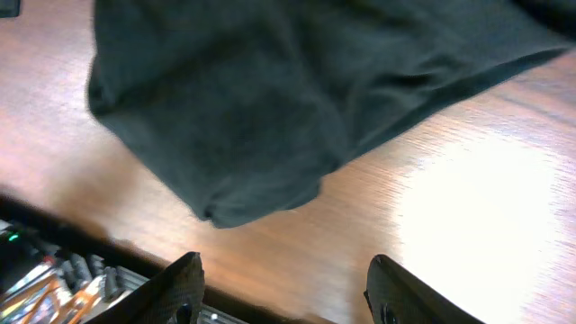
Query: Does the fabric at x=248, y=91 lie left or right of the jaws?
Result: Left.
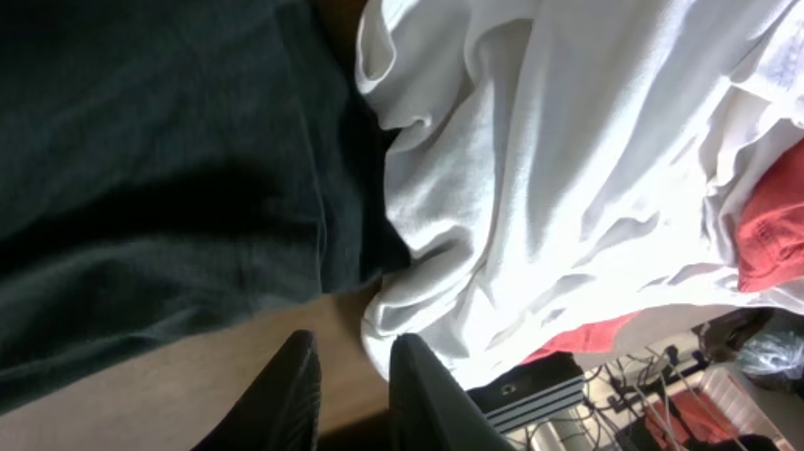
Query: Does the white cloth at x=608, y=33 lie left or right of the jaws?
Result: Right.
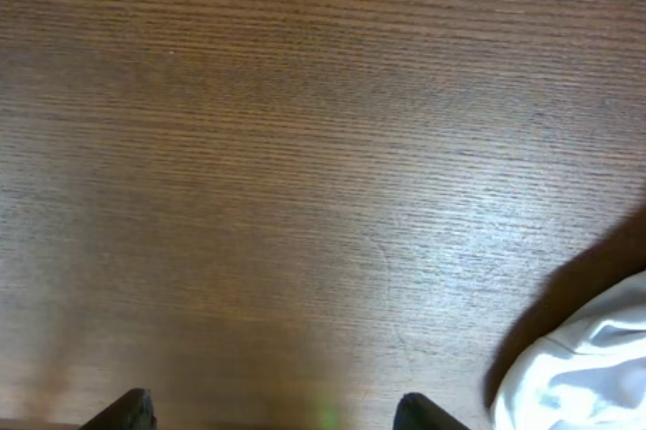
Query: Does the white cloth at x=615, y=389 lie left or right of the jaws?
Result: Right.
